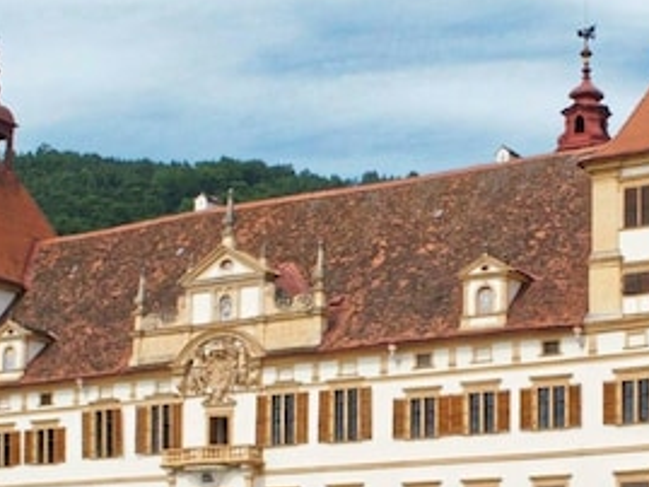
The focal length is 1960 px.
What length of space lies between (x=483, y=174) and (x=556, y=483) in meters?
11.7

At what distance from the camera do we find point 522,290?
53255 mm

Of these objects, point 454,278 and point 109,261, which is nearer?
point 454,278

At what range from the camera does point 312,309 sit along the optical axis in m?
56.5

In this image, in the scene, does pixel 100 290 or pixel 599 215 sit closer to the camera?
pixel 599 215

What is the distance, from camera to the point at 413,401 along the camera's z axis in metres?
53.9

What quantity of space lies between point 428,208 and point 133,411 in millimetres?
10773

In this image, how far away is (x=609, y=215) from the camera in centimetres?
5086

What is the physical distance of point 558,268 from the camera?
53317 mm

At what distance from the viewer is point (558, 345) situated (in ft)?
169

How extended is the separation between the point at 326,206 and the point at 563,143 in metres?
8.90

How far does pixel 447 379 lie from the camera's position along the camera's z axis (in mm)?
53278

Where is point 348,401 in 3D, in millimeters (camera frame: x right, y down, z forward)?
(682, 4452, 55201)

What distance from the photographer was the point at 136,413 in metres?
59.4

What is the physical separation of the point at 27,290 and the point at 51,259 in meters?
1.48

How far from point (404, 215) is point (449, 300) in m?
5.42

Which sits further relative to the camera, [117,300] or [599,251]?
[117,300]

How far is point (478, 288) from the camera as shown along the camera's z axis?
175ft

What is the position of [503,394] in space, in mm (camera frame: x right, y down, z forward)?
(4774, 4035, 52176)

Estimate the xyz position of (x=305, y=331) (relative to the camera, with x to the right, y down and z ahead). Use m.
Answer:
(-0.55, 2.53, 56.50)

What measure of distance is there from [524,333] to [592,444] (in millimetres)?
3621
